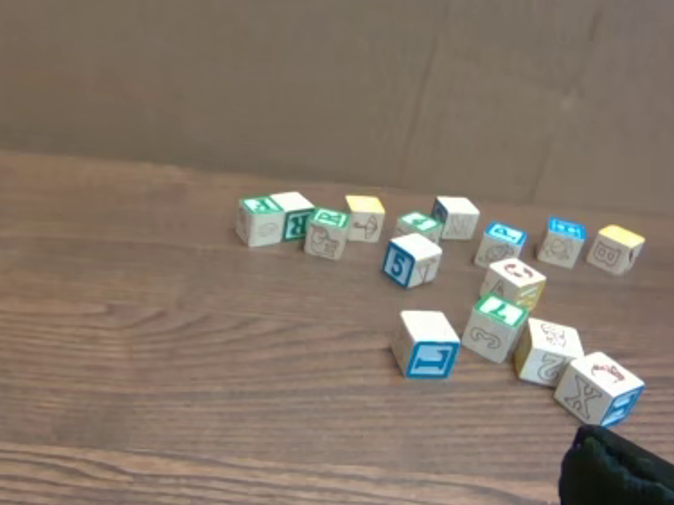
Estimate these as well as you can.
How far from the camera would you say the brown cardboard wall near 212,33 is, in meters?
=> 0.557
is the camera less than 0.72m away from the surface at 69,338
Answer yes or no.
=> yes
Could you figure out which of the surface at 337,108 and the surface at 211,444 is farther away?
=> surface at 337,108
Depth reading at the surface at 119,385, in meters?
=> 0.320
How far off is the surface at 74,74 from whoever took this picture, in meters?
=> 0.566
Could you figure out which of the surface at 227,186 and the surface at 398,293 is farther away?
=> surface at 227,186
